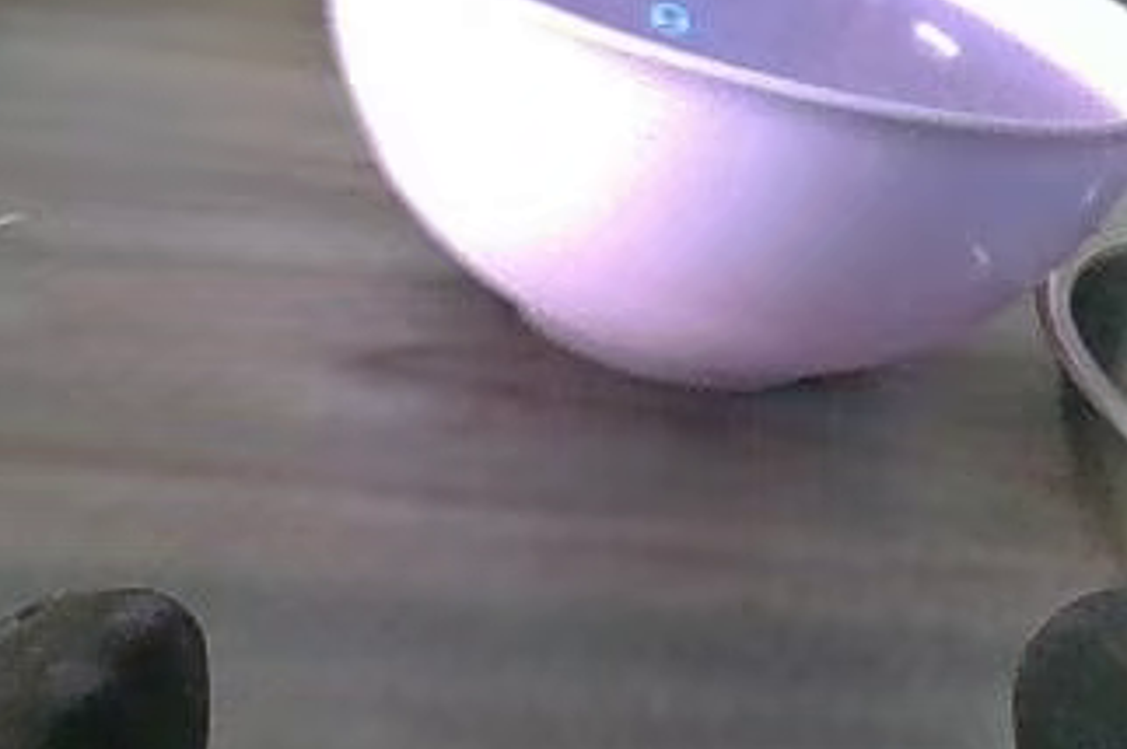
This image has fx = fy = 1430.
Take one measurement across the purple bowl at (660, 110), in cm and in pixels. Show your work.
Real size ≈ 12.0 cm
Edges: (328, 22), (1096, 226)
Size in the image = √((1096 − 328)² + (226 − 22)²) = 795 px
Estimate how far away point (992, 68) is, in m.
0.26
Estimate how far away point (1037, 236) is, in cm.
20.9
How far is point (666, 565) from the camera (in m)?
0.20
